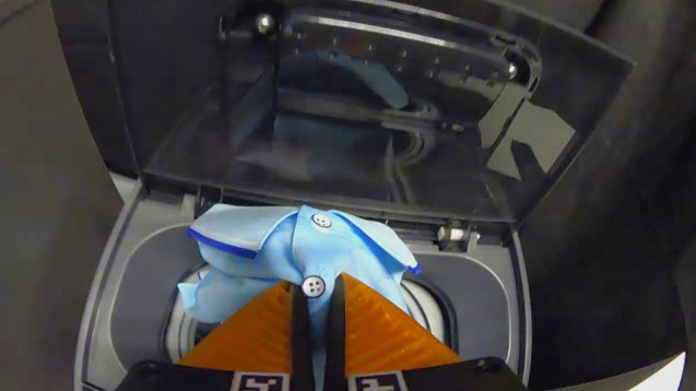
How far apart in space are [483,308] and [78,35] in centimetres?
85.9

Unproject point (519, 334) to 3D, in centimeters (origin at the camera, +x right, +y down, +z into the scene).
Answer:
(16.2, 16.2, 28.2)

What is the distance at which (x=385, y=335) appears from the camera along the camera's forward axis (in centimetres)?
10.8

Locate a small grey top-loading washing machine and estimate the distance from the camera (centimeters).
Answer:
[130, 296], 24.8 centimeters

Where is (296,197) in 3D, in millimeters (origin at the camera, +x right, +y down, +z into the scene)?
(-43, 2, 299)

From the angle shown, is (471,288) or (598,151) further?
(598,151)

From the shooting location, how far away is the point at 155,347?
0.887 ft

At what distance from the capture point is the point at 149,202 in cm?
29.2

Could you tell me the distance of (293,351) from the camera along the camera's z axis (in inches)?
3.87

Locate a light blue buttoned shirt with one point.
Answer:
(317, 251)

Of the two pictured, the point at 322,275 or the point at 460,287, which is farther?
the point at 460,287

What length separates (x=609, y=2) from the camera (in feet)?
1.552

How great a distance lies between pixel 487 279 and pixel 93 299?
13.78 inches

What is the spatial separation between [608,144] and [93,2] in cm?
106.6

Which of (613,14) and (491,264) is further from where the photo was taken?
(613,14)

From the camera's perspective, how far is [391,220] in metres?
0.323

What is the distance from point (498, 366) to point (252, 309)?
88mm

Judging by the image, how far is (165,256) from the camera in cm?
29.2

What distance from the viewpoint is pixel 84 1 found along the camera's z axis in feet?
1.391
